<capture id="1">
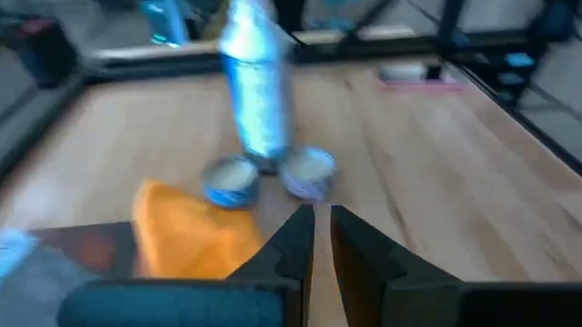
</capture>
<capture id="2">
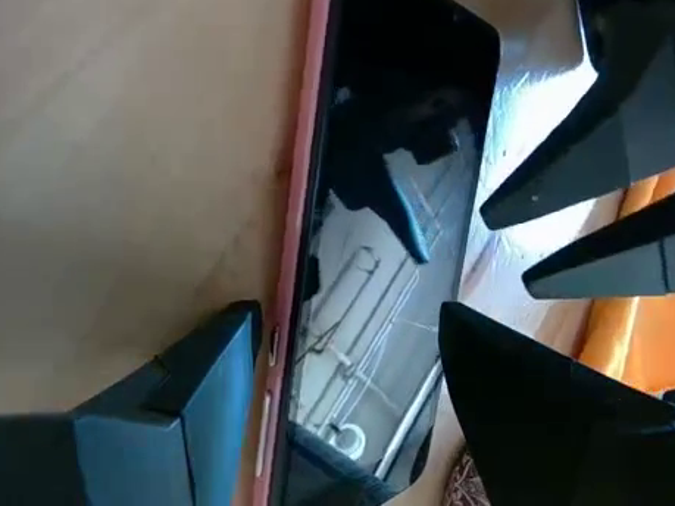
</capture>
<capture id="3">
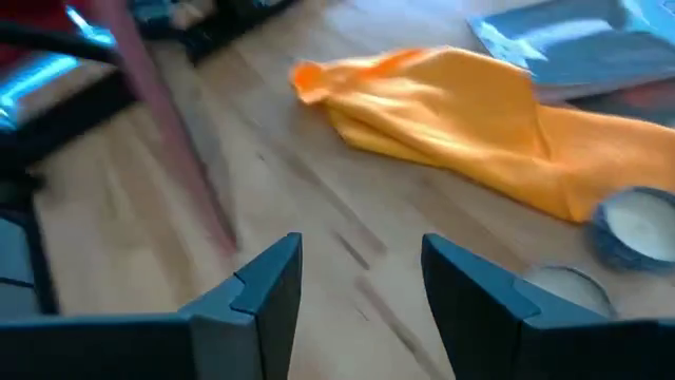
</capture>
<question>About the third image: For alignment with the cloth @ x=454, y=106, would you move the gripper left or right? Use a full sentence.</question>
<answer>To bring the tool in line with the cloth @ x=454, y=106, nudge it right.</answer>
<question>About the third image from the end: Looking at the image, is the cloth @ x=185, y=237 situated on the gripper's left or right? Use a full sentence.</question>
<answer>With the gripper as reference, the cloth @ x=185, y=237 sits to the left.</answer>
